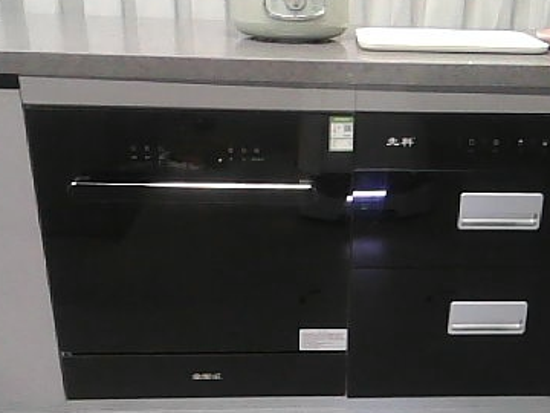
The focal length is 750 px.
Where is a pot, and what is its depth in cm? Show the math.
Position in the image: (280, 2)
Edge pixels: (229, 3), (347, 3)
Size in the image = 347 - 229 = 118 px
True size ~ 23.7 cm
Depth = focal length * true size / size in the image = 750 * 23.7 / 118 = 150.6 cm
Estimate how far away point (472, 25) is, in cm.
196.0
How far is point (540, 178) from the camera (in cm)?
147.3
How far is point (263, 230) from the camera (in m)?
1.471
